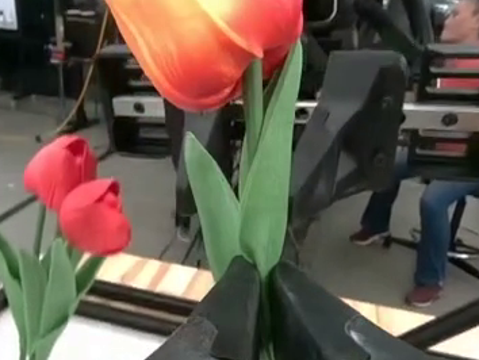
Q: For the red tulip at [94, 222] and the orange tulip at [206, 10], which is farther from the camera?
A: the red tulip
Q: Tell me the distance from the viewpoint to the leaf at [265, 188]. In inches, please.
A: 3.9 inches
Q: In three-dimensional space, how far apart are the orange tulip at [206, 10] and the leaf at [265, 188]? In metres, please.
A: 0.039 metres
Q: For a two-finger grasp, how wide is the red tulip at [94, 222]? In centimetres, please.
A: 3.6 centimetres
